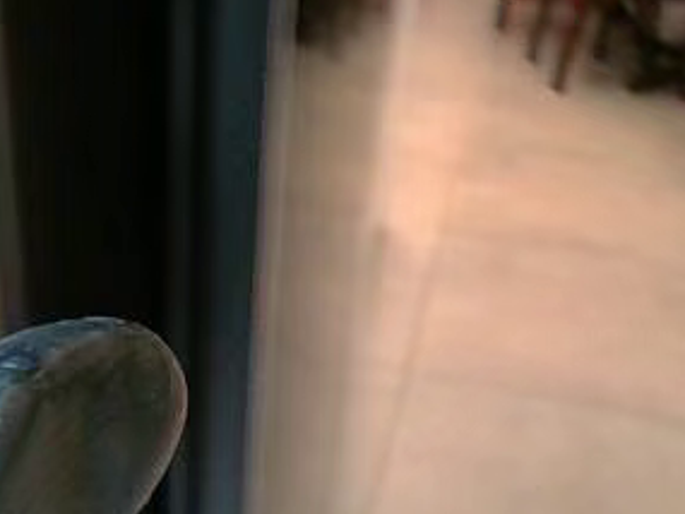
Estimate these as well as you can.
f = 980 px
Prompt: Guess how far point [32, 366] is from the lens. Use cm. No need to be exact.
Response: 8

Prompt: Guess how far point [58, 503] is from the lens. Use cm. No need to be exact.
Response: 8

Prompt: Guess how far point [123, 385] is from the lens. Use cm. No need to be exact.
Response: 9

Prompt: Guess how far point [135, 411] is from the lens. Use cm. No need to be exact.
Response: 10

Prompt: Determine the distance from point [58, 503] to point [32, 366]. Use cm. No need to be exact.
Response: 1

